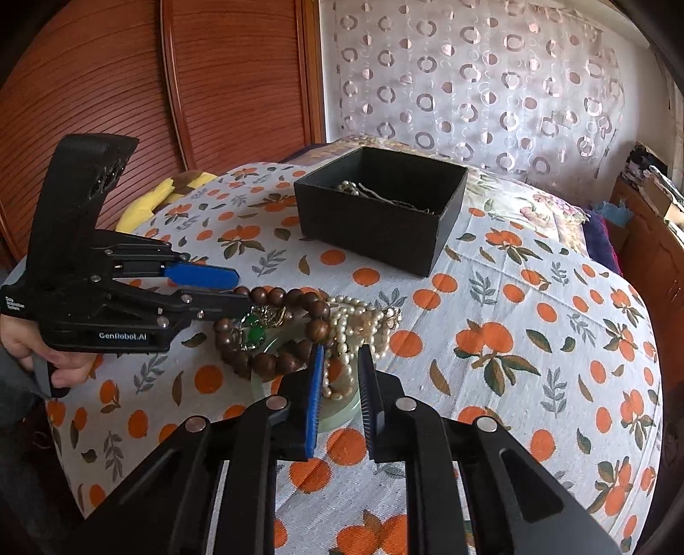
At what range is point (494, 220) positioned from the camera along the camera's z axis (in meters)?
0.261

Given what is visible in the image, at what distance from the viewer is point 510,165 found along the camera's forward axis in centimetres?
152.1

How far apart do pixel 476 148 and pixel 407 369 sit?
2070 mm

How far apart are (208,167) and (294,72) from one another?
2.169 feet

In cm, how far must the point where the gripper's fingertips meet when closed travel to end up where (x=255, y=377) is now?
5.6

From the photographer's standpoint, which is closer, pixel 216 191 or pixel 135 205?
pixel 216 191

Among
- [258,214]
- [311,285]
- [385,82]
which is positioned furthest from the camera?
[385,82]

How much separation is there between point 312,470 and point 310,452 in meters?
0.064

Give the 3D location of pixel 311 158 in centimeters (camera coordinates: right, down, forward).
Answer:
(-13.0, -56.4, 104.1)

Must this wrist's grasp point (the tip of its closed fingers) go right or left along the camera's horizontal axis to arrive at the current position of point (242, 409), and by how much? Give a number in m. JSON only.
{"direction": "left", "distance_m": 0.058}

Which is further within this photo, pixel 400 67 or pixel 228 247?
pixel 400 67

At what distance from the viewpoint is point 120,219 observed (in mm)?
408

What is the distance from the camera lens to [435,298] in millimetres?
187

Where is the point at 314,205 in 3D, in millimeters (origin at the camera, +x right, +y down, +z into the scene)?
(-22, -70, 215)

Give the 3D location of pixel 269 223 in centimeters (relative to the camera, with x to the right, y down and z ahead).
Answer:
(-7.7, -7.0, 27.3)

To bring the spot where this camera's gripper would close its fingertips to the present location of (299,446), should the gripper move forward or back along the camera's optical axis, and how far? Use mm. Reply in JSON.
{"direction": "back", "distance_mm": 64}

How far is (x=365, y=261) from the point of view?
0.721 feet

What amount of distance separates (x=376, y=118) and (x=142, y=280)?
219.5cm

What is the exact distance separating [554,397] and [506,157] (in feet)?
6.716

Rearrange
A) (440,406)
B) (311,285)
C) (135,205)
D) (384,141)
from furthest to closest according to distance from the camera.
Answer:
(384,141) > (135,205) > (311,285) > (440,406)

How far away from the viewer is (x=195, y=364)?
0.156 meters

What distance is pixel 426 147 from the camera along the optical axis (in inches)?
71.30

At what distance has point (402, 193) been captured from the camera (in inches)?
11.20

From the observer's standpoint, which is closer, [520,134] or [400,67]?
[520,134]

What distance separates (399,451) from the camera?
0.216 feet

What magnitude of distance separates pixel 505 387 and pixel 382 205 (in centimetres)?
14.8

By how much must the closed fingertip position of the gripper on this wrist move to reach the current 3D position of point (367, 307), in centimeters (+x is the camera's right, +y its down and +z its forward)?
(1.7, -2.3, 5.2)
